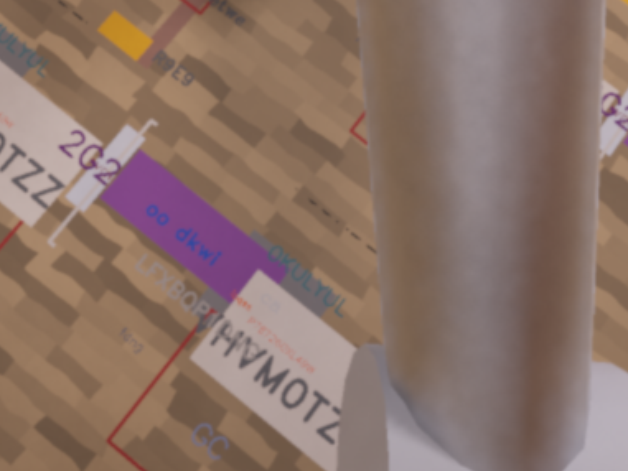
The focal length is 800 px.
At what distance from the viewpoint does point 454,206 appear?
24.2 cm

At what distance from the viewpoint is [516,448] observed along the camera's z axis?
0.935 feet

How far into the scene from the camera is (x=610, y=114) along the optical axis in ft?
1.964

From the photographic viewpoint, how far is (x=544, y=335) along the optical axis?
265mm

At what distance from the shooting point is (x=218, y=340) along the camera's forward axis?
1.785 feet

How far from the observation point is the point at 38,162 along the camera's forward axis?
53.2cm
